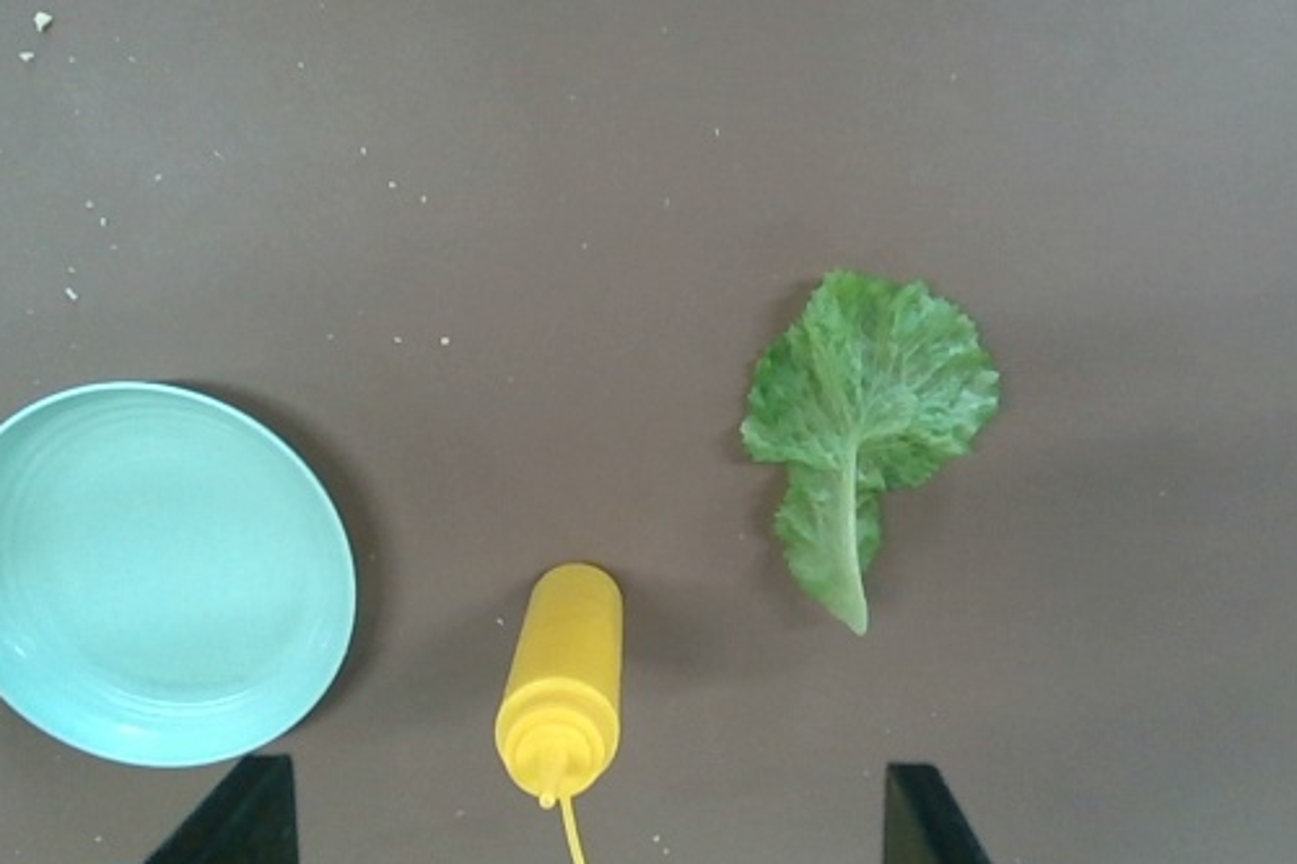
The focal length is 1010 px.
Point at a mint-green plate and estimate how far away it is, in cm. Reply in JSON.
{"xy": [149, 559], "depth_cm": 50.2}
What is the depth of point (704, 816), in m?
0.548
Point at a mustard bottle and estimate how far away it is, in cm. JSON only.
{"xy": [559, 714], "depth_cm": 36.8}
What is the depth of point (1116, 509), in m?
0.515
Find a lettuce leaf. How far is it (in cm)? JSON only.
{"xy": [875, 390], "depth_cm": 48.1}
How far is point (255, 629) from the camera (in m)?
0.511
